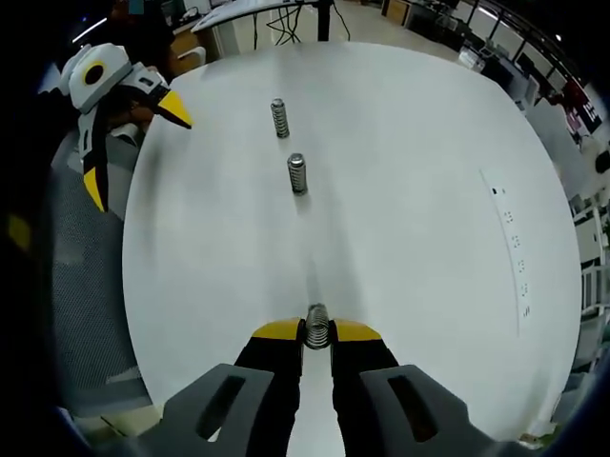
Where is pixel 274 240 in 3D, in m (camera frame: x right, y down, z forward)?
(-0.039, 0.008, 0.201)

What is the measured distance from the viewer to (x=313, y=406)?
15.2 cm

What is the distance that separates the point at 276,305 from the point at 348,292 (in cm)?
7.0

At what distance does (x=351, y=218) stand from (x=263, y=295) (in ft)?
0.388

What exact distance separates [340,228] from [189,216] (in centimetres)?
17.6

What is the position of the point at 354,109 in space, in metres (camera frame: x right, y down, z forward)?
(0.060, -0.182, 0.255)

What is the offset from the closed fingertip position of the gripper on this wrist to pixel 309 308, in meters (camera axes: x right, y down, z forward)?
(-0.008, 0.011, 0.057)

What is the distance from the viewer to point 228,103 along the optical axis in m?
0.262

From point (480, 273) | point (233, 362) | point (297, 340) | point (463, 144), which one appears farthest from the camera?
point (463, 144)

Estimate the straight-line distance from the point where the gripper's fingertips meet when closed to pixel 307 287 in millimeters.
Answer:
64

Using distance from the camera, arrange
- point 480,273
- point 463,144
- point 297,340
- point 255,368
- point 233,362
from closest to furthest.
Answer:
point 255,368 < point 297,340 < point 233,362 < point 480,273 < point 463,144

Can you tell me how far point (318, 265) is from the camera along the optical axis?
194mm

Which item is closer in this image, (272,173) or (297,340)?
(297,340)

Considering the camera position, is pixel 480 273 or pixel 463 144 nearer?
pixel 480 273

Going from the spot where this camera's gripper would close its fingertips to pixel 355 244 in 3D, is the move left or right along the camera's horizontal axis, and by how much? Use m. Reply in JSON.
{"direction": "right", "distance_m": 0.039}

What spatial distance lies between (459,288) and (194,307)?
0.301 metres

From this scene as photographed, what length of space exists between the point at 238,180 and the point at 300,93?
0.179 meters

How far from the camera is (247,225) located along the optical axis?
0.671 ft

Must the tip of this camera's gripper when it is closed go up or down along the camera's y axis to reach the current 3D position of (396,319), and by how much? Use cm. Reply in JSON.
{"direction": "down", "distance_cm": 2.7}

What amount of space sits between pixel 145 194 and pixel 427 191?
0.389m

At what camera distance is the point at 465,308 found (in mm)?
179

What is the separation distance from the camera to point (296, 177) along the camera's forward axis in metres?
0.182

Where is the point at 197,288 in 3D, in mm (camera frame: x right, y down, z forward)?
(-124, 59, 185)

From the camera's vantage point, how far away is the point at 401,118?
0.834 ft

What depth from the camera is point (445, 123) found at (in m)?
0.259

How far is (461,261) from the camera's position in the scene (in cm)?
19.5

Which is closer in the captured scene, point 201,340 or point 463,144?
point 201,340
